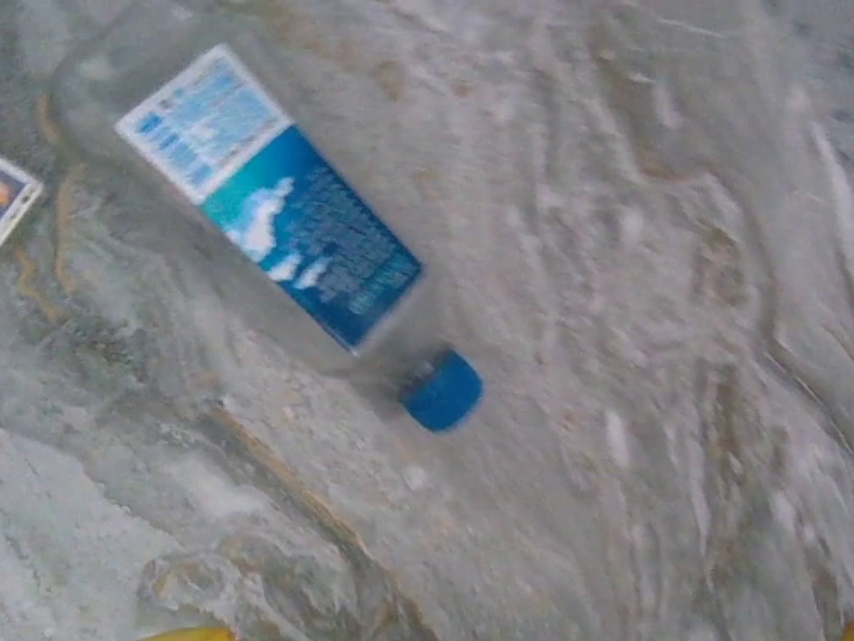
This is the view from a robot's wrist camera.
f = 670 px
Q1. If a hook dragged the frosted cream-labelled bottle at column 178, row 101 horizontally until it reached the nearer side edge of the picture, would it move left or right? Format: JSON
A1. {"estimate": "left"}

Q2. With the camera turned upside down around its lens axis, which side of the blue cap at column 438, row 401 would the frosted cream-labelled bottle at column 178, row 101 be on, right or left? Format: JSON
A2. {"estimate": "right"}

